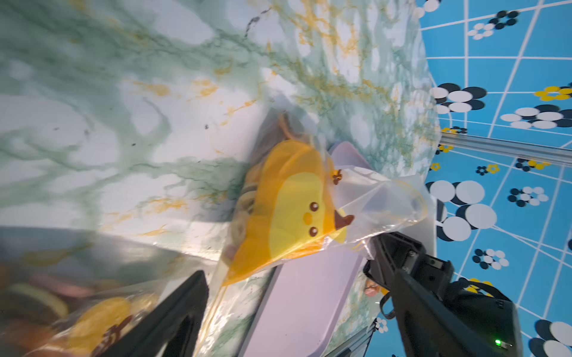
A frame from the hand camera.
Q: Should the TCP slide left or right to align with the ziploc bag at (x=62, y=317)?
A. right
B. left
A: B
Q: Per the end effector's camera, does it need to go up or down to point at the ziploc bag at (x=62, y=317)?
A. up
B. down
A: B
